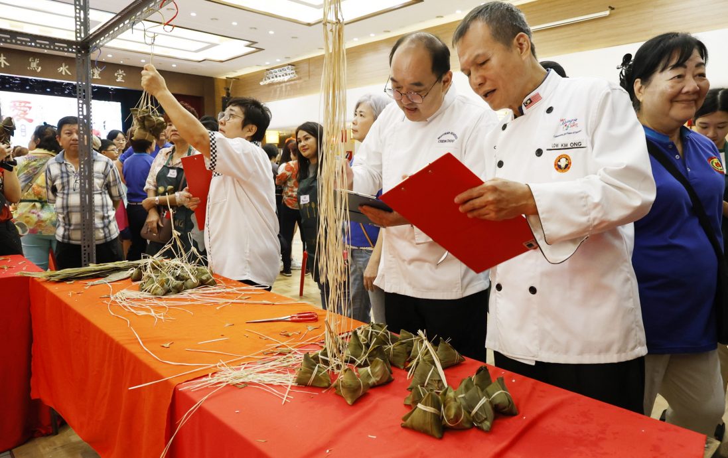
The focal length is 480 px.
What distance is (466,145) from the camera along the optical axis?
1.65 m

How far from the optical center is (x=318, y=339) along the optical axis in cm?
134

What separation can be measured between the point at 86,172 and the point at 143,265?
1.03 metres

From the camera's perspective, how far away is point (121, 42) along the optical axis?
10.2 meters

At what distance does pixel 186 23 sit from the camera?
889 centimetres

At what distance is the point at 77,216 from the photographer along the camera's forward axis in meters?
3.14

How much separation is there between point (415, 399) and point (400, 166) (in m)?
1.00

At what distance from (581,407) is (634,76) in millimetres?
1135

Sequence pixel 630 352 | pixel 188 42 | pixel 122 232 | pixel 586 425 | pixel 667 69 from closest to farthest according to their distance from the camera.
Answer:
pixel 586 425, pixel 630 352, pixel 667 69, pixel 122 232, pixel 188 42

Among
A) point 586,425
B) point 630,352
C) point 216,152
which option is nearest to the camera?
point 586,425

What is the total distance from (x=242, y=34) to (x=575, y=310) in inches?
387

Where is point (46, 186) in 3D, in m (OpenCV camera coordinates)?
(-2.15, -0.29, 3.25)

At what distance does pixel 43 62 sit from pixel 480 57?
1332 centimetres

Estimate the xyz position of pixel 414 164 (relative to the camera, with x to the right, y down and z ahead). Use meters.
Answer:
(0.18, -0.23, 1.72)

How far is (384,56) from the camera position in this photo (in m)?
9.94

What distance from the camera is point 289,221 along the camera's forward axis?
229 inches

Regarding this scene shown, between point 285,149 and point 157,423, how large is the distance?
15.1 feet

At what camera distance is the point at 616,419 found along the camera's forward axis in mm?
869

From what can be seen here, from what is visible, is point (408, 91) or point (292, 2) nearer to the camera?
point (408, 91)

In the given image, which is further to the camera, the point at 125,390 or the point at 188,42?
the point at 188,42

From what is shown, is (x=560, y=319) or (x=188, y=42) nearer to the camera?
(x=560, y=319)

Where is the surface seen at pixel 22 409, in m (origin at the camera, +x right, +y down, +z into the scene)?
(-1.59, 0.84, 2.24)

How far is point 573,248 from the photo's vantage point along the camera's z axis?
1066mm
